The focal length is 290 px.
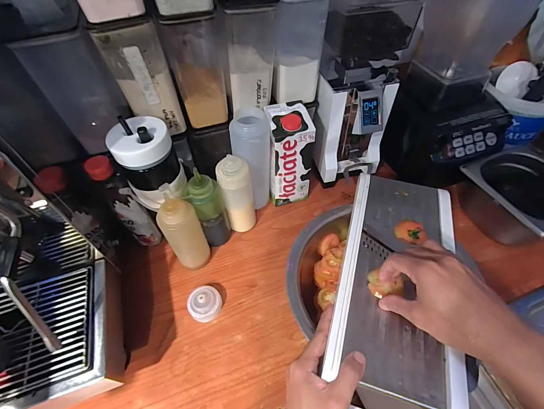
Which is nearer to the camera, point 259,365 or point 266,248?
point 259,365

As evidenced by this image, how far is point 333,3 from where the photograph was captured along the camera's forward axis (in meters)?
0.43

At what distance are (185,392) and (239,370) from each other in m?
0.08

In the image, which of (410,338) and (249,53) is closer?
(410,338)

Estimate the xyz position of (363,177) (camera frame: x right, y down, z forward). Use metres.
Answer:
(0.156, -0.047, 0.490)

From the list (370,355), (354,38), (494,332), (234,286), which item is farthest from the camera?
(234,286)

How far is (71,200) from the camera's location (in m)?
0.45

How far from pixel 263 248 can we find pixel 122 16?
0.41m

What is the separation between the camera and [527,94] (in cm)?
54.6

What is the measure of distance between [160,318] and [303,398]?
291 mm

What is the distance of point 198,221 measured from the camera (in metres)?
0.48

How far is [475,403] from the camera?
464 millimetres

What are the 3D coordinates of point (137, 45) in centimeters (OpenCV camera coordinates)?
(-17.6, -20.7, 37.5)

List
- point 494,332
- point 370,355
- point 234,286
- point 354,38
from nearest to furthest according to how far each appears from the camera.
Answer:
1. point 494,332
2. point 370,355
3. point 354,38
4. point 234,286

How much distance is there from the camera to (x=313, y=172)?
0.66 m

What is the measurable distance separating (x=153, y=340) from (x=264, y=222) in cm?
28.8

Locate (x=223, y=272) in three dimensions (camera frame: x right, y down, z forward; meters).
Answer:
(-0.091, 0.127, 0.534)

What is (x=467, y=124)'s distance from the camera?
0.51 meters

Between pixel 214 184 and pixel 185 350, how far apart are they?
0.878 ft

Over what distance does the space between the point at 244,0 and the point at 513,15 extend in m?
0.42

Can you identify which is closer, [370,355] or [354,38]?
[370,355]

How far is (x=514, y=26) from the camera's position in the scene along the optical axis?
0.47 m

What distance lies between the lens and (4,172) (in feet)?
1.03
